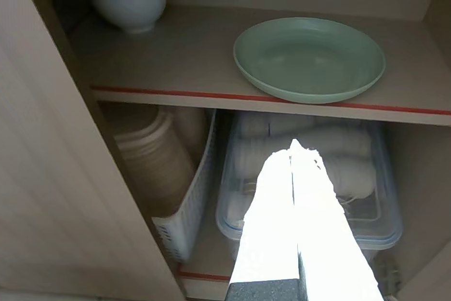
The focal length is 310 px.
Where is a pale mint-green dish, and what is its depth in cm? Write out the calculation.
Pixel: (312, 61)
Opposite edges: (235, 60), (385, 60)
Size in pixels = 385 - 235 = 150 px
Actual size ≈ 20.4 cm
Depth = focal length * actual size / size in pixels = 310 * 20.4 / 150 = 42.2 cm
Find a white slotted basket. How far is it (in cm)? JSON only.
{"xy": [177, 227], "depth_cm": 56.0}
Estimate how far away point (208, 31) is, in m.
0.485
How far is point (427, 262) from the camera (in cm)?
47.3
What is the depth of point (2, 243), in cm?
48.8
